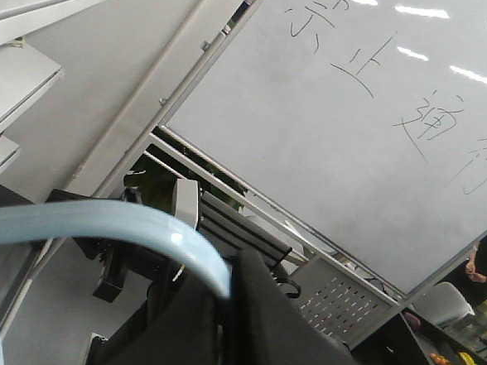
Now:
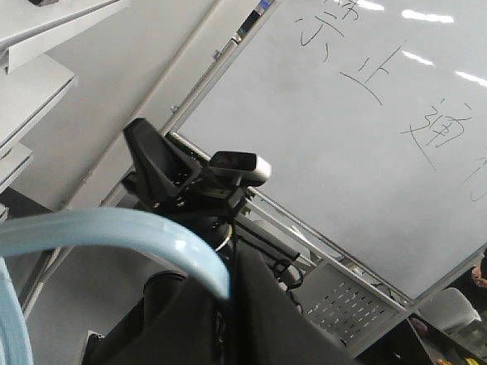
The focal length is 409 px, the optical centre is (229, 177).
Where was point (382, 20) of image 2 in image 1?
[373, 10]
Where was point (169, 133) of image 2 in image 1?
[158, 127]
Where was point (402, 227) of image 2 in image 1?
[394, 221]
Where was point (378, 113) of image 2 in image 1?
[369, 106]
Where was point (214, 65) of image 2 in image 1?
[202, 57]
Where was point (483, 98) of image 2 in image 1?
[475, 90]
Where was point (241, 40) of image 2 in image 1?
[230, 31]
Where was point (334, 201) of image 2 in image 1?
[325, 195]
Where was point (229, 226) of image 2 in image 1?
moved
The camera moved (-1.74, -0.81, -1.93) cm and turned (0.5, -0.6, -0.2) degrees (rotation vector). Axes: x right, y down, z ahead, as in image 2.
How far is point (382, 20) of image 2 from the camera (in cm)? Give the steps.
In image 1: (373, 10)
Lens distortion: small
Corrected for the turn = (373, 10) rotated by (-0.5, 0.6, 0.2) degrees = (378, 14)
Disparity in y = 14 - 20 = -6 px, too small to triangulate
Depth: about 113.8 cm
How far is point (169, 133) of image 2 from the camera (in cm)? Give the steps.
In image 1: (158, 127)
Lens distortion: small
Corrected for the turn = (158, 127) rotated by (-0.5, 0.6, 0.2) degrees = (163, 130)
Disparity in x = 163 - 169 = -6 px, too small to triangulate
Depth: about 128.3 cm
